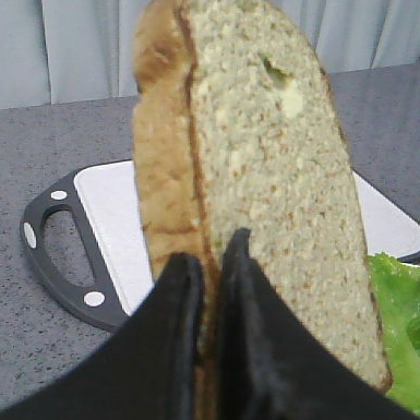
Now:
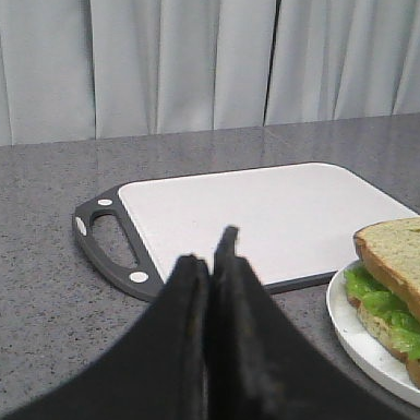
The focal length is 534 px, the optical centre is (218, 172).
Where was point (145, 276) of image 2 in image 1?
[101, 298]
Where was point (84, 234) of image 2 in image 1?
[33, 244]
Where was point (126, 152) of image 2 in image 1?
[84, 122]
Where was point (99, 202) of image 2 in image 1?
[52, 195]
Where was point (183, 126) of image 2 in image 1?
hidden
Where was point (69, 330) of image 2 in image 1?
[16, 370]
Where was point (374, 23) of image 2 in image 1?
out of view
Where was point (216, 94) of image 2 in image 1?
hidden
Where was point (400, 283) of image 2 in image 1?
hidden
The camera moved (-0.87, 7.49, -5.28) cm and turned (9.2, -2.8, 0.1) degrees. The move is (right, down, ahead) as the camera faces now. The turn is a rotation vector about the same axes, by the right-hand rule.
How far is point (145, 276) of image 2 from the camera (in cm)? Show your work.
In image 1: (101, 298)
Lens distortion: small
Without the rotation = (101, 298) rotated by (-9.2, 2.8, -0.1) degrees = (123, 391)
Parallax in y = 391 − 276 = 115 px
Pixels from centre = 391 − 172 = 219 px
Depth = (focal length × move down − pixels from centre × move ahead) / parallax = (534 × 7.49 − 219 × (-5.28)) / 115 = (3999.66 − (-1156.32)) / 115 = 5155.98 / 115 = 44.8 cm
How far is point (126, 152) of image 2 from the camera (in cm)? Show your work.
In image 1: (84, 122)
Lens distortion: small
Without the rotation = (84, 122) rotated by (-9.2, 2.8, -0.1) degrees = (112, 208)
Parallax in y = 208 − 152 = 56 px
Pixels from centre = 208 − 172 = 36 px
Depth = (focal length × move down − pixels from centre × move ahead) / parallax = (534 × 7.49 − 36 × (-5.28)) / 56 = (3999.66 − (-190.08)) / 56 = 4189.74 / 56 = 74.8 cm
